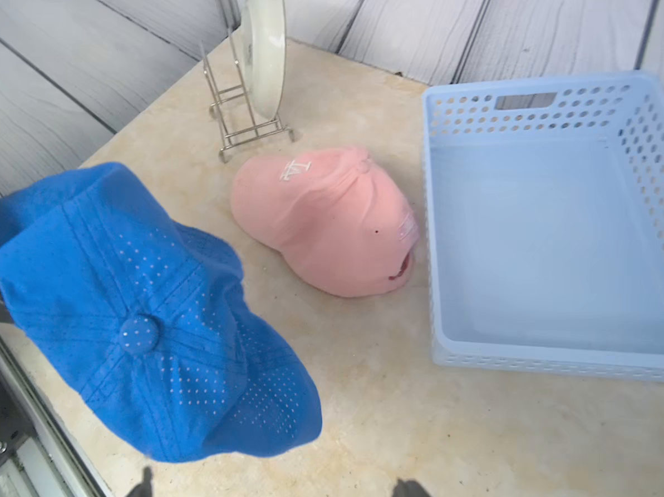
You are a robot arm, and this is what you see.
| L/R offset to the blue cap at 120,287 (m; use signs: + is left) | +0.06 |
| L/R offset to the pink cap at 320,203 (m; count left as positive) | -0.05 |
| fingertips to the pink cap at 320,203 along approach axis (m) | 0.35 |
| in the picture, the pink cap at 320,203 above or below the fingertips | above |
